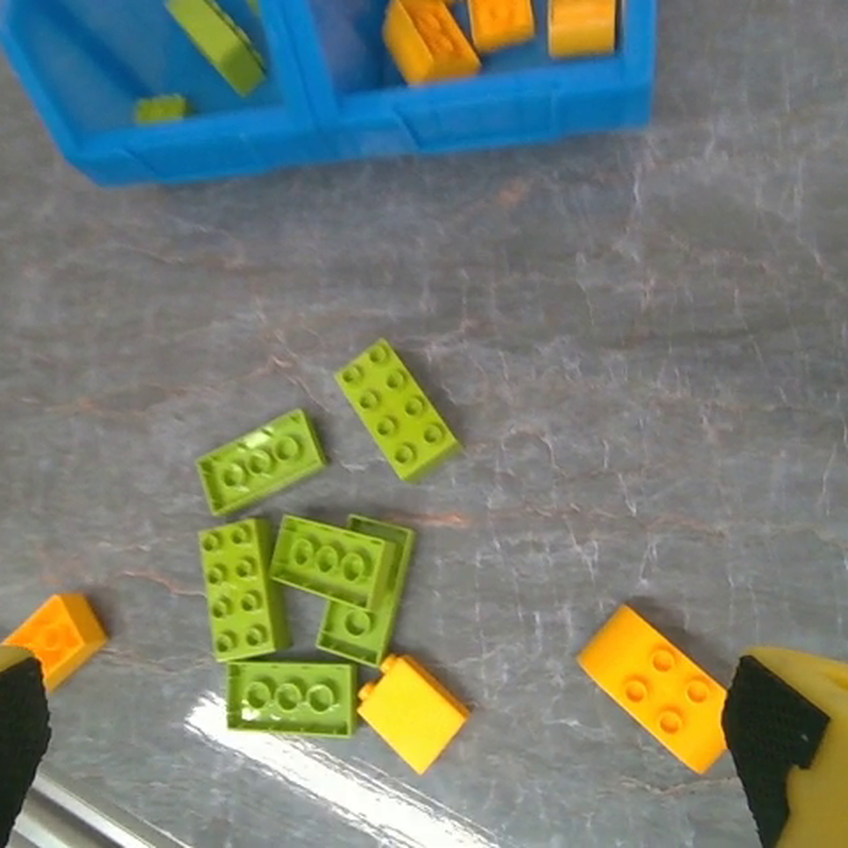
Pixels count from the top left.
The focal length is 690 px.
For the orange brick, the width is 0.040 metres.
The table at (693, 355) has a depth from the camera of 0.310 metres.
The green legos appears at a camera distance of 0.326 metres.
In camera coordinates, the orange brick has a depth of 0.300 metres.
